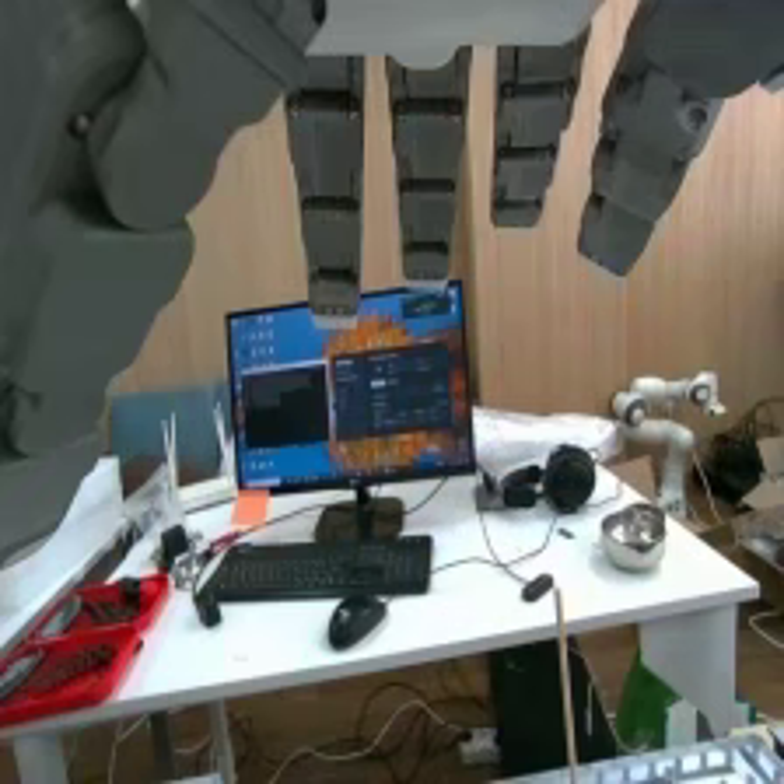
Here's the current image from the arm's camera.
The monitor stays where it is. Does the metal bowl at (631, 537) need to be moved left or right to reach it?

Left.

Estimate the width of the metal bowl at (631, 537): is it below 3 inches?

No.

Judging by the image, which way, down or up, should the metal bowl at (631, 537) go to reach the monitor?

Up.

